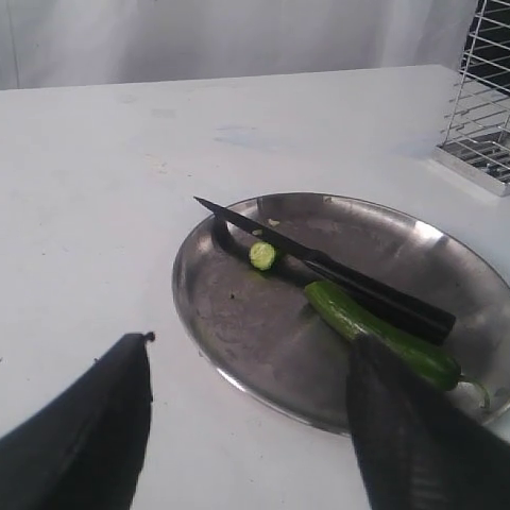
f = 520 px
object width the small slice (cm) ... 2.1
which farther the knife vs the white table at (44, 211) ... white table
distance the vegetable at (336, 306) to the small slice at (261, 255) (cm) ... 7.7
